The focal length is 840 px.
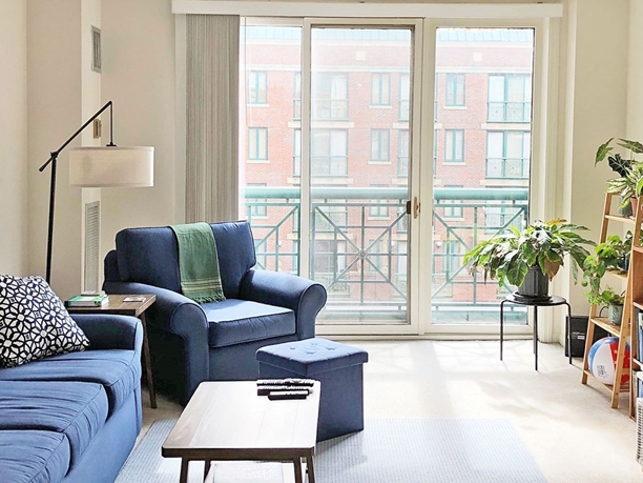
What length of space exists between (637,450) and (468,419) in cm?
95

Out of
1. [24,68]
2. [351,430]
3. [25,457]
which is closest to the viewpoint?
[25,457]

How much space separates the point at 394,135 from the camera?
19.2ft

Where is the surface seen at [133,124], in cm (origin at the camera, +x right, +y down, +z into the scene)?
(-126, -79, 577)

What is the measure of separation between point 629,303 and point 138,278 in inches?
108

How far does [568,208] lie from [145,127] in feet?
9.55

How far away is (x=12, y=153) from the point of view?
5076 millimetres

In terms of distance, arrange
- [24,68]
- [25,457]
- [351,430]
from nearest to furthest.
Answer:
[25,457] → [351,430] → [24,68]

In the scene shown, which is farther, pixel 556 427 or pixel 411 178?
pixel 411 178

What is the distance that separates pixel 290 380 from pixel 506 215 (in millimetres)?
2923

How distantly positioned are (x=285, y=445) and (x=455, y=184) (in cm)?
350

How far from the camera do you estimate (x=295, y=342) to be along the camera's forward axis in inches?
172

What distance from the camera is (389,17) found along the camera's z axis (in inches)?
224

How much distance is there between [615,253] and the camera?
183 inches

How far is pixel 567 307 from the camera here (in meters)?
5.32

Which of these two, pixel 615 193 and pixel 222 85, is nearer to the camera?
pixel 615 193

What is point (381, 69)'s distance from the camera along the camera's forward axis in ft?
19.1

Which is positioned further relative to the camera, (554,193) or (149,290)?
(554,193)

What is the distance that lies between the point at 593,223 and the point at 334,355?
2.49 m

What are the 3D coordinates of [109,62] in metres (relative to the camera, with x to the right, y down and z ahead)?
(-1.42, -1.20, 5.73)

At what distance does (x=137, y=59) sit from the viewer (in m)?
5.72

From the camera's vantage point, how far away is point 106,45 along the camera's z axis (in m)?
5.71

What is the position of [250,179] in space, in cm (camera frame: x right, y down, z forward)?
(-49, -43, 591)
